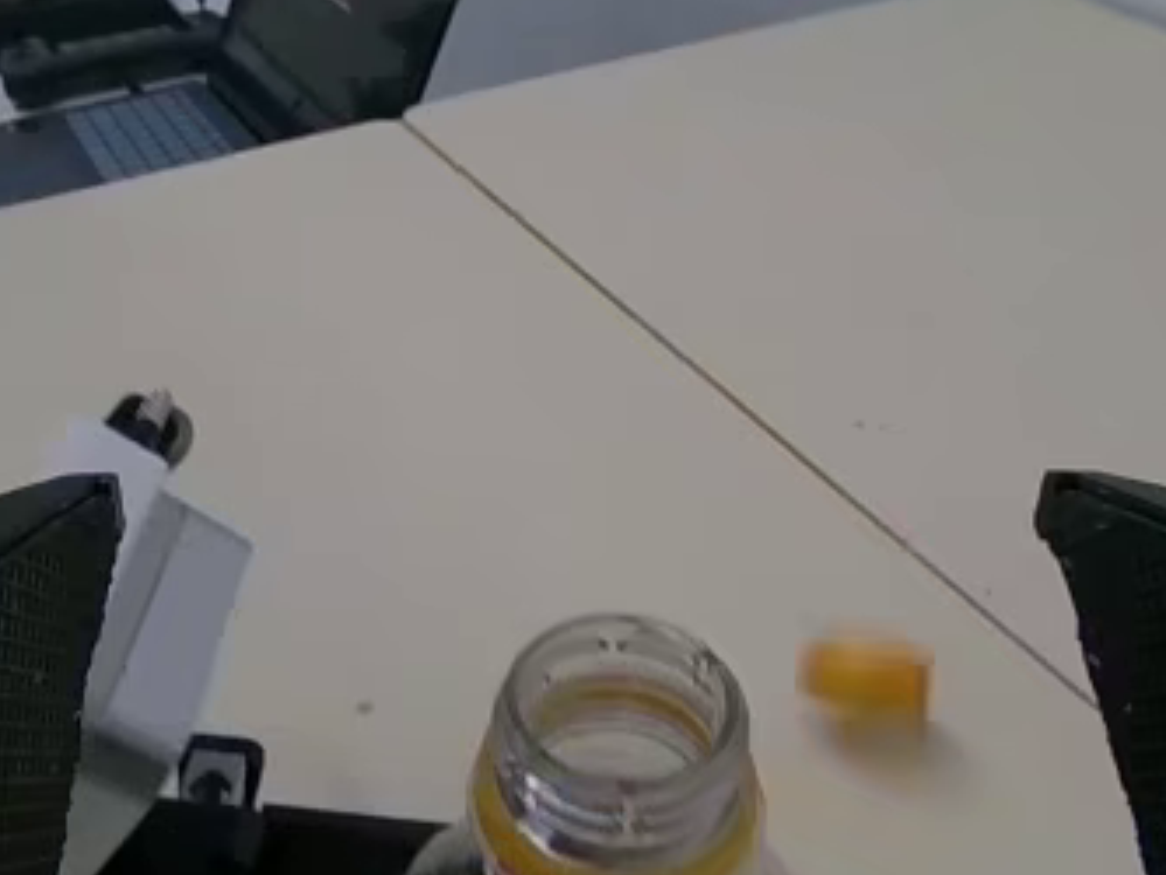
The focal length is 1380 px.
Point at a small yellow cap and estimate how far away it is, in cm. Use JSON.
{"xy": [852, 673], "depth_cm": 34.9}
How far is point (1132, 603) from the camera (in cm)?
9.2
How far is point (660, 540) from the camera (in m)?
0.41
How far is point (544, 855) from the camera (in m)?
0.17
